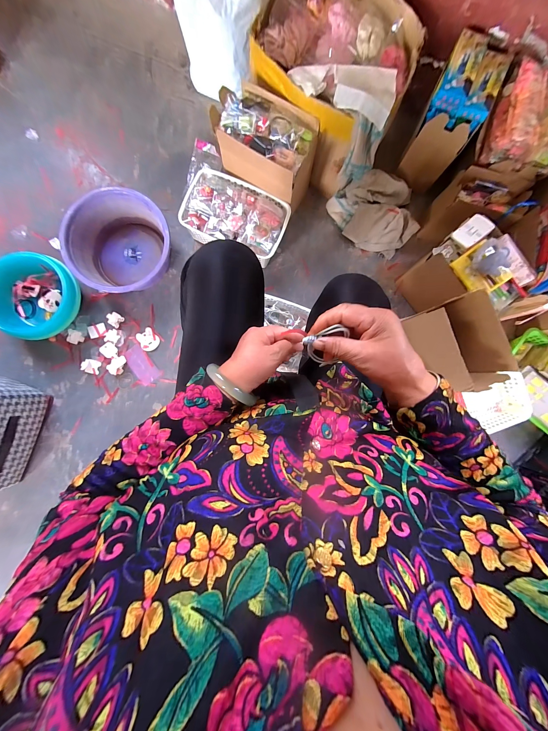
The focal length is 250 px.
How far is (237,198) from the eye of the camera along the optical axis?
72.7 centimetres

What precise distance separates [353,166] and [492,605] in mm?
882

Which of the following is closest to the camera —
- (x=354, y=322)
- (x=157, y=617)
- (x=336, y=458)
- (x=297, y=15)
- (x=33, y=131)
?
(x=157, y=617)

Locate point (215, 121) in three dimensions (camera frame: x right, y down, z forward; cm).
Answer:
(-14.8, -61.2, 61.7)

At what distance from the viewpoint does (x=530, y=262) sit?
64.8 cm

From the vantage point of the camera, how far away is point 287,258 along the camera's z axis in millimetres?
821

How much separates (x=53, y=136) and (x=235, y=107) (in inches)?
25.46

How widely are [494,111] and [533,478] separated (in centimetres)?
108.4

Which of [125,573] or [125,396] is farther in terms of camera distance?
[125,396]

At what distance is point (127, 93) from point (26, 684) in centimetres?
132.2

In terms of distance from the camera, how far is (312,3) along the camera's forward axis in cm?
60.6

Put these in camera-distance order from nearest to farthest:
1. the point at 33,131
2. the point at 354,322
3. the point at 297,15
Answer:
the point at 354,322, the point at 297,15, the point at 33,131

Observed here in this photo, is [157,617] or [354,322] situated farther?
[354,322]

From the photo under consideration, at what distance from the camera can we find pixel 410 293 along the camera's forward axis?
2.624ft

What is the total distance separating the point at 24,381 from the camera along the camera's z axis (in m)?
0.758

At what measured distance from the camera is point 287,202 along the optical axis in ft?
2.394

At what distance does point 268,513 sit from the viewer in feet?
0.572

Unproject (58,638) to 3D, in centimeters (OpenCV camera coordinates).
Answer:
(-11.9, 15.1, 13.6)

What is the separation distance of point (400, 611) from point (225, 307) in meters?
0.362

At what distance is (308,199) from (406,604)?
998mm

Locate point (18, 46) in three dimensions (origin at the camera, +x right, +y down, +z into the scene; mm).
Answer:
(-840, -1046, 808)

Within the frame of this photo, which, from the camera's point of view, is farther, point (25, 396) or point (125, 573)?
point (25, 396)

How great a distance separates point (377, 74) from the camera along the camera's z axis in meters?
0.580
